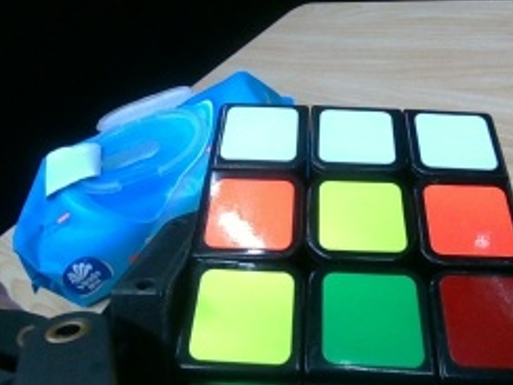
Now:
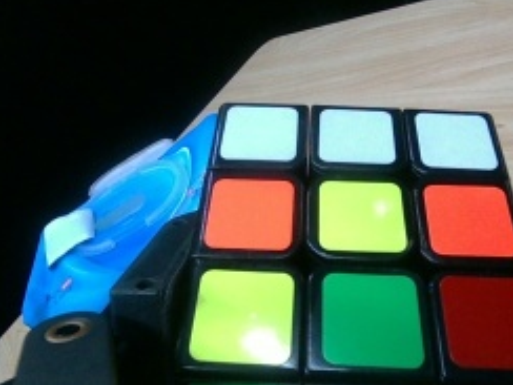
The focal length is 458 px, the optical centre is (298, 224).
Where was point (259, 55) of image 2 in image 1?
[291, 18]
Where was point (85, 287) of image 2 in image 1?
[84, 225]
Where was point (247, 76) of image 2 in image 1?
[275, 37]
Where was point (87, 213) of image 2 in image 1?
[95, 148]
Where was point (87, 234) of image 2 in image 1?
[92, 171]
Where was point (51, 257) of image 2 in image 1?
[50, 187]
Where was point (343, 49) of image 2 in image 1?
[382, 32]
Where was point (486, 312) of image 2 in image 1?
on the gripper
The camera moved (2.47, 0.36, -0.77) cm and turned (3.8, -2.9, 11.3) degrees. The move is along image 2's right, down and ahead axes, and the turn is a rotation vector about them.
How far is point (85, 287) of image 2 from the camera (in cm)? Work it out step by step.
In image 1: (84, 225)
Lens distortion: small
Without the rotation = (84, 225) rotated by (-3.8, 2.9, -11.3) degrees = (118, 294)
Disparity in x = 118 - 85 = 33 px
Pixels from centre = 118 - 298 = -180 px
Depth = (focal length * move right - pixels from centre * move ahead) / disparity = (458 * 2.47 - (-180) * (-0.77)) / 33 = (1131.26 - 138.6) / 33 = 992.66 / 33 = 30.1 cm
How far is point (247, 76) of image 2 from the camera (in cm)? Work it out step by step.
In image 1: (275, 37)
Lens distortion: small
Without the rotation = (275, 37) rotated by (-3.8, 2.9, -11.3) degrees = (266, 77)
Disparity in x = 266 - 247 = 19 px
Pixels from centre = 266 - 298 = -32 px
Depth = (focal length * move right - pixels from centre * move ahead) / disparity = (458 * 2.47 - (-32) * (-0.77)) / 19 = (1131.26 - 24.64) / 19 = 1106.62 / 19 = 58.2 cm
